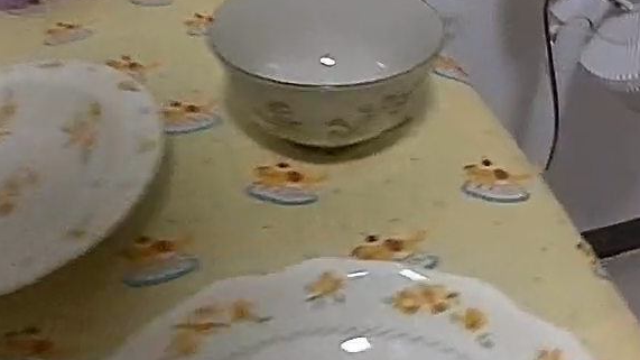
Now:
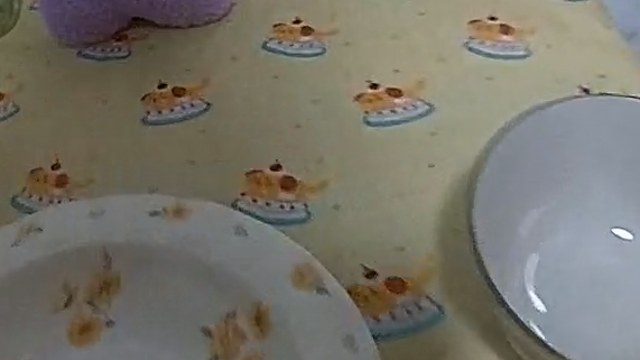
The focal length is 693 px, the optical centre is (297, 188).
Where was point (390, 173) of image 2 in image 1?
[201, 58]
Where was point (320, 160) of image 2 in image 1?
[158, 56]
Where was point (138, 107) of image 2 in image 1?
[43, 36]
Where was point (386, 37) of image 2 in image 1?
out of view
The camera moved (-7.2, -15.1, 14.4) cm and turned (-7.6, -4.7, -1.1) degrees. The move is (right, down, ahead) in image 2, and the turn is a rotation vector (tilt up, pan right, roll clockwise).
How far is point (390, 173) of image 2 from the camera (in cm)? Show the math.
Same point in image 1: (201, 58)
Lens distortion: small
Corrected for the turn = (201, 58) rotated by (7.6, 4.7, 1.1) degrees = (260, -40)
Disparity in y = -40 - 173 = -213 px
Pixels from centre = -40 - 188 = -228 px
Depth = (focal length * move down - pixels from centre * move ahead) / disparity = (693 * (-15.1) - (-228) * 14.4) / (-213) = (-10464.3 - (-3283.2)) / (-213) = -7181.1 / (-213) = 33.7 cm
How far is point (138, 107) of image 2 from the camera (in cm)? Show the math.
Same point in image 1: (43, 36)
Lens distortion: too large to triangulate
Depth ≈ 37.8 cm
